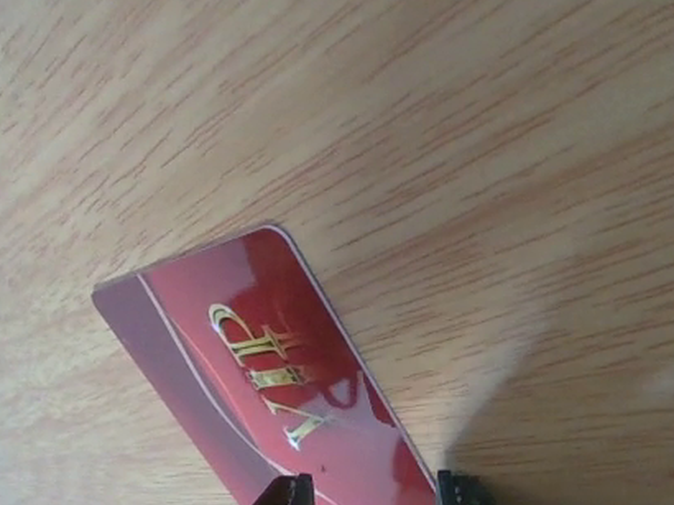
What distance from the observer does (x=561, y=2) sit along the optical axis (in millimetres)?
54

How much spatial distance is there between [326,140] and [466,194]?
0.018 meters

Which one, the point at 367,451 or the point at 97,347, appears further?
the point at 97,347

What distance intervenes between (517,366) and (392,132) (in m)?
0.031

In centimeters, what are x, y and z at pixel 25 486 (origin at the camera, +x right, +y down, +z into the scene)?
(-10.2, 7.6, 21.2)

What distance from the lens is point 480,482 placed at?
8.8cm

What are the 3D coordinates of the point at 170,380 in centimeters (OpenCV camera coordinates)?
(-3.1, 2.4, 12.3)

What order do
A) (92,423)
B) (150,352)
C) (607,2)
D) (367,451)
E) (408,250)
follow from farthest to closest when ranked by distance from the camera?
(92,423), (150,352), (367,451), (408,250), (607,2)

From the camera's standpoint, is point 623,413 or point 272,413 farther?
point 272,413

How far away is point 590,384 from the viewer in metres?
0.072

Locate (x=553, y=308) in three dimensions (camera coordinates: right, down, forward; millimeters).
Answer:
(24, 6, 69)

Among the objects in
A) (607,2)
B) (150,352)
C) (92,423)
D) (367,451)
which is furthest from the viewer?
(92,423)

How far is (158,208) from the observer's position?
0.098 meters

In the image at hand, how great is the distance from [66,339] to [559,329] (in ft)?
0.352

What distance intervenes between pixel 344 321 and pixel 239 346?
2.4 cm

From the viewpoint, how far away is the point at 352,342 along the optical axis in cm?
8.9

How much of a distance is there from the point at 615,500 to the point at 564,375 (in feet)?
0.065

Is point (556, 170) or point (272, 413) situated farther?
point (272, 413)

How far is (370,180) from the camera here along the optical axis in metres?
0.074

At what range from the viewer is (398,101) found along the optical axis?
0.067 meters

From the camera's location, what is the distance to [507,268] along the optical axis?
0.230 feet

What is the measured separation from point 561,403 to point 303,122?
45 millimetres

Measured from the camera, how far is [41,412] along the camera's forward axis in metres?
0.169
